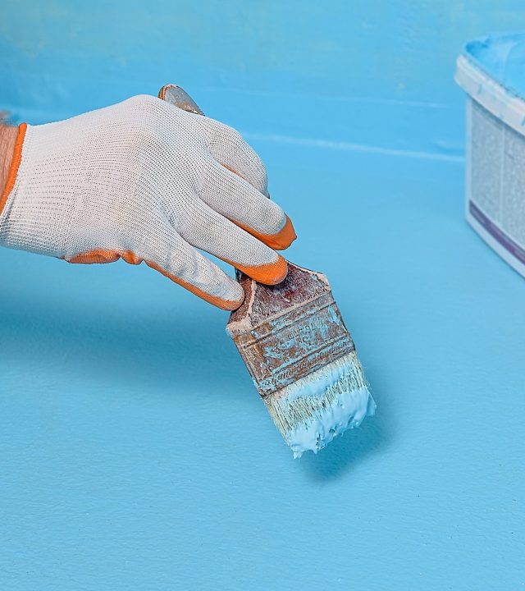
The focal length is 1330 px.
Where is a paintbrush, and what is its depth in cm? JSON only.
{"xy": [296, 350], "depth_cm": 76.5}
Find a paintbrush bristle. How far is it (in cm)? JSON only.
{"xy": [321, 405], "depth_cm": 78.1}
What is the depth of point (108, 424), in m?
0.869
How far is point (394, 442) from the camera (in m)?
0.843
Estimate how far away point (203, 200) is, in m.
0.760
